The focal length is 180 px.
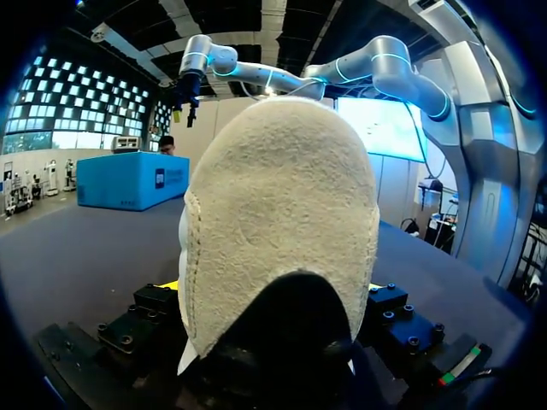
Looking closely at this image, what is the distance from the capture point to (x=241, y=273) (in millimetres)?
40

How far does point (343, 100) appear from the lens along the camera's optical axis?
1.716 m

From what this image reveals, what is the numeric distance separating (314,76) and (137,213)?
0.778 meters

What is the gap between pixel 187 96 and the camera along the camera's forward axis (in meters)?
0.468

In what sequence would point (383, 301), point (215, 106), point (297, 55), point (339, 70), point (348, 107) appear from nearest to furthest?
point (383, 301)
point (339, 70)
point (348, 107)
point (215, 106)
point (297, 55)

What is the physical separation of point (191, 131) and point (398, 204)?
125.85 inches

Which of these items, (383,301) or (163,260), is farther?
(163,260)

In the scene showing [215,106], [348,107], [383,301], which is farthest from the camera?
[215,106]

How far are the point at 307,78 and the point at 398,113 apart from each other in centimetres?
148.0

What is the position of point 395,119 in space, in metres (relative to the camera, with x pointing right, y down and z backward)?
(1.295, -0.945, -1.395)

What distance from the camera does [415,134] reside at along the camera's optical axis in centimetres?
128.5

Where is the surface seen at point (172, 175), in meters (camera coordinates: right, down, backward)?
(-0.322, -0.109, -0.513)

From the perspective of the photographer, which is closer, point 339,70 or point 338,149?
point 338,149

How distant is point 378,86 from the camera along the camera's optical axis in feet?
1.125

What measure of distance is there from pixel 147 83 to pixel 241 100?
466.3cm

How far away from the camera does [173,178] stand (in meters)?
0.532

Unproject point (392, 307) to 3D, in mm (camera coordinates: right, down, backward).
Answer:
(56, 45, -60)

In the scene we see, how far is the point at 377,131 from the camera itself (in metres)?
1.555

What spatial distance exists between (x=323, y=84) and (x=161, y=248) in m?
0.773

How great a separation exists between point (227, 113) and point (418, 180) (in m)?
3.128

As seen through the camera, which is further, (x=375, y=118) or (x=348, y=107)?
(x=348, y=107)

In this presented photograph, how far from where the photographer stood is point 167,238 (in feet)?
0.768

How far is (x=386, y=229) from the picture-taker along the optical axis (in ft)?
1.234
